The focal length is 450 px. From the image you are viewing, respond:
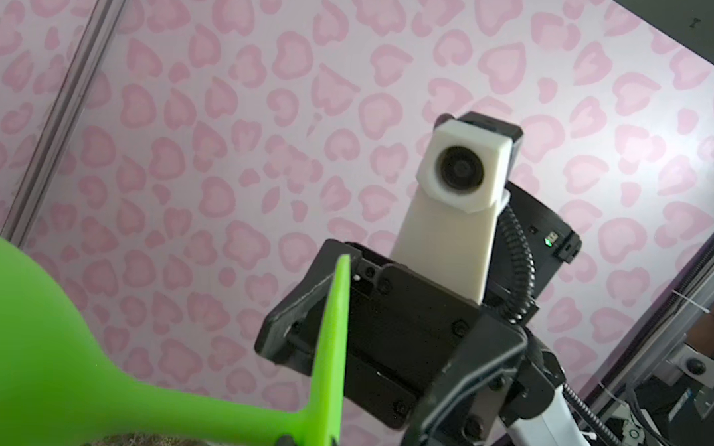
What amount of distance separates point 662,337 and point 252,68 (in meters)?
0.781

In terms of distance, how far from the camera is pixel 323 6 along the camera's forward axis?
70.4 cm

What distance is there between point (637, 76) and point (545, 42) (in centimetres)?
14.5

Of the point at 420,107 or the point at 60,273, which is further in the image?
the point at 60,273

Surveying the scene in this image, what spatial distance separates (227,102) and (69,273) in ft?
1.451

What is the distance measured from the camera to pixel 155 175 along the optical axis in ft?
2.500

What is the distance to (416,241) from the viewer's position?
0.768 feet

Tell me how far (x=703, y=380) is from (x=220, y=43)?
90.7 centimetres

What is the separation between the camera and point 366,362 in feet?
0.756

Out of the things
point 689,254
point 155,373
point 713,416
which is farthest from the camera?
point 155,373

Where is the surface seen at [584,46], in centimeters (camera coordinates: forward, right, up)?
(72.4, 34.3, 25.4)

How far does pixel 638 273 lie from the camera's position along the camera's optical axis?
0.797 m

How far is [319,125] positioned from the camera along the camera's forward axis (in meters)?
0.749

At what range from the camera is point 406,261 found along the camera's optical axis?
0.238 meters

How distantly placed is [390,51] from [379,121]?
0.105 m

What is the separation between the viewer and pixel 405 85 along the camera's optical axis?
2.419 feet

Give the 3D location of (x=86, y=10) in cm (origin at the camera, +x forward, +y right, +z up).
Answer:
(64.4, -42.9, 31.5)

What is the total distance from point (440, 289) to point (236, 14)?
0.640 meters

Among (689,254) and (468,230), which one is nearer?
(468,230)

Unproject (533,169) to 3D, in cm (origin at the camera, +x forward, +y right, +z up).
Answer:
(76.9, 28.1, 8.3)

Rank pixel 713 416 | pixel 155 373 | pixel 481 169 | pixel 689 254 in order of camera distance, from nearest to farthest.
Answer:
1. pixel 481 169
2. pixel 713 416
3. pixel 689 254
4. pixel 155 373

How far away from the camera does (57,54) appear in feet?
2.091
